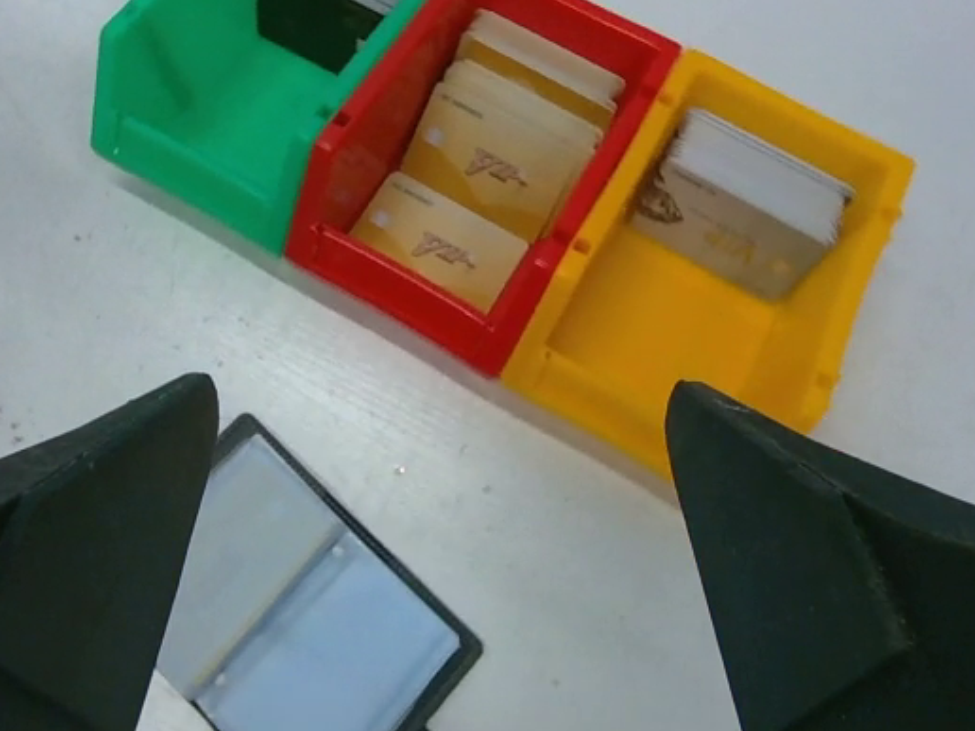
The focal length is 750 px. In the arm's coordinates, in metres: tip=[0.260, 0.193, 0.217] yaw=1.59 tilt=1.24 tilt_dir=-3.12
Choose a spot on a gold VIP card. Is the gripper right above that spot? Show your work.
Gold VIP card: pixel (410, 223)
Going straight down, the gripper lands at: (442, 502)
Offset right in the image: about -0.019 m
Offset up in the image: about 0.143 m
Image right, in the arm's axes = (cos(yaw), sin(yaw)) = (cos(1.59), sin(1.59)) = (-0.019, 1.000)
Image up, in the arm's axes = (-sin(yaw), cos(yaw)) = (-1.000, -0.019)
Move = offset right * image right + offset up * image up = -0.019 * (-0.019, 1.000) + 0.143 * (-1.000, -0.019) = (-0.143, -0.022) m
Goal = tip + move = (0.260, 0.193) + (-0.143, -0.022) = (0.117, 0.171) m
Distance to move = sqrt((-0.143)^2 + (-0.022)^2) = 0.145 m
Lined up (within 0.02 m)? 0.145 >= 0.02, so no
